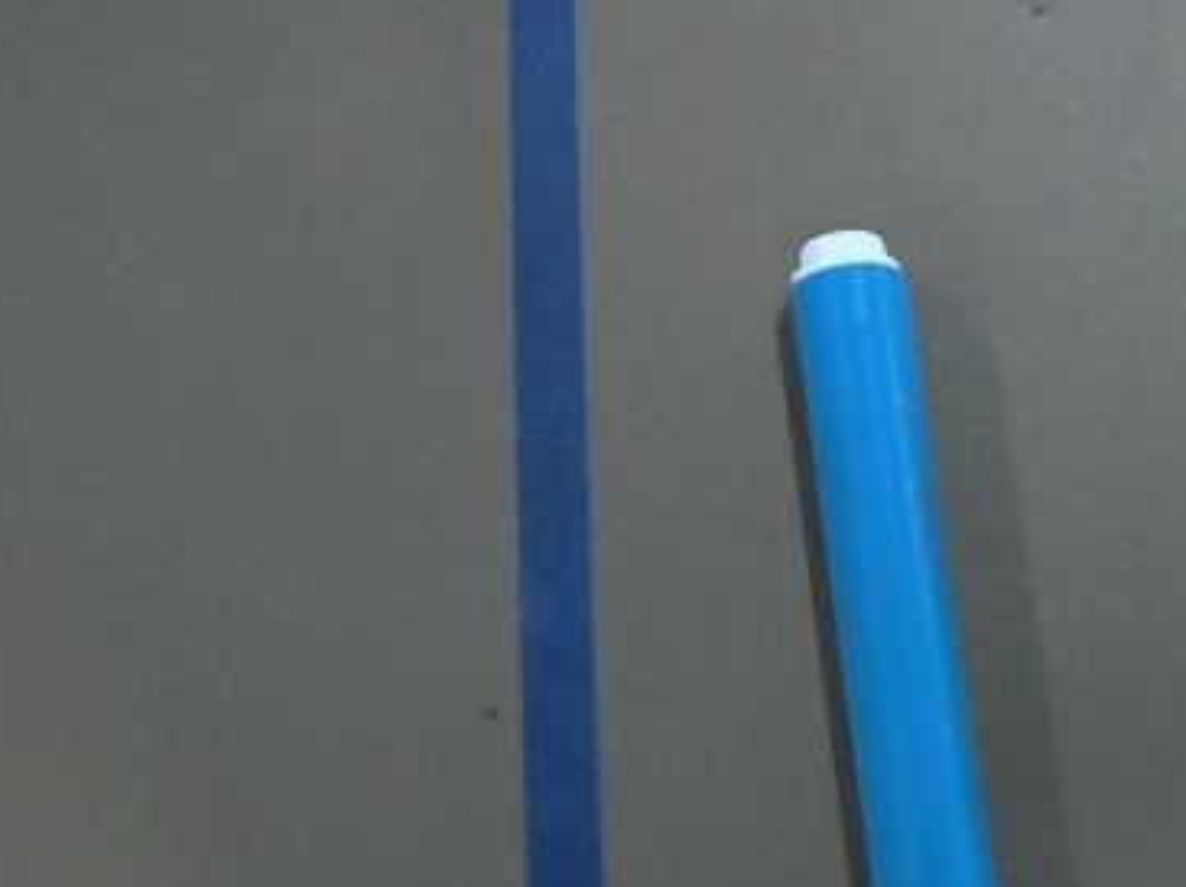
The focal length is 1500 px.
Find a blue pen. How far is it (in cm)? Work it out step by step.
Location: (901, 661)
Edges: (845, 685), (961, 667)
Apparent size = √((961 - 845)² + (685 - 667)²) = 117 px
Physical size ≈ 1.5 cm
Distance = focal length · physical size / apparent size = 1500 · 1.5 / 117 = 19.2 cm
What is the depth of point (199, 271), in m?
0.216
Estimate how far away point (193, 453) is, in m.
0.209
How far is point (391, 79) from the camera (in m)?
0.222
